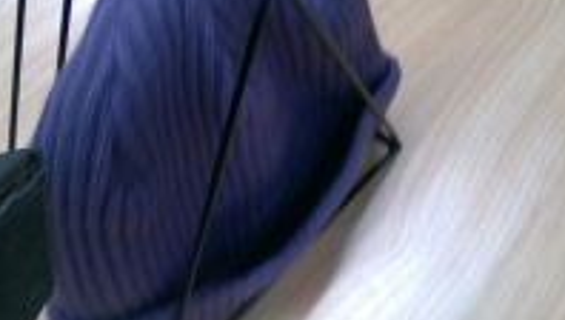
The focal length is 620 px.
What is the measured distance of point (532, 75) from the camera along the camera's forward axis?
0.398 m

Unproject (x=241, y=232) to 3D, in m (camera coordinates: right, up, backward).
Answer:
(-0.019, -0.033, -0.280)

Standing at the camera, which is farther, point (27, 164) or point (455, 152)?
point (455, 152)

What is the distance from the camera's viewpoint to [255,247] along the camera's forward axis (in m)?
0.296

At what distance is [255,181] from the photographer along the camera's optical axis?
0.265m

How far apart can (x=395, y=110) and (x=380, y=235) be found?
0.292ft

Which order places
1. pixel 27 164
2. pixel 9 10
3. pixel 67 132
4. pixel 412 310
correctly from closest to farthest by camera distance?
pixel 27 164 → pixel 67 132 → pixel 412 310 → pixel 9 10

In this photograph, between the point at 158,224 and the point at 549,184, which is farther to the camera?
the point at 549,184

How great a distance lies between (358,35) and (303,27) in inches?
1.77

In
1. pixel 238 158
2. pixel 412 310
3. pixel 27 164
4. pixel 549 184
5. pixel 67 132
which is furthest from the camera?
pixel 549 184

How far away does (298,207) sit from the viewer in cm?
30.4

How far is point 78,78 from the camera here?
185 mm

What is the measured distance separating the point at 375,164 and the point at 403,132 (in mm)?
30

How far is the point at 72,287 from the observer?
225 millimetres

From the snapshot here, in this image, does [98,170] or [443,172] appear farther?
[443,172]

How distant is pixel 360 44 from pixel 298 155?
58 mm

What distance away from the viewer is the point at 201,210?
0.236m

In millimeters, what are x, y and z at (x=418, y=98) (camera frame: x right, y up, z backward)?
(85, 39, -390)

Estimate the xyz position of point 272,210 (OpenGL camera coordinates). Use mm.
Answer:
(-5, -23, -292)

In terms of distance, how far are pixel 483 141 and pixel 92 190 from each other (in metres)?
0.250

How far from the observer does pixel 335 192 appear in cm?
29.8

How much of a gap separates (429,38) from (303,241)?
0.202 metres

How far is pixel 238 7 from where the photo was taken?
0.203m
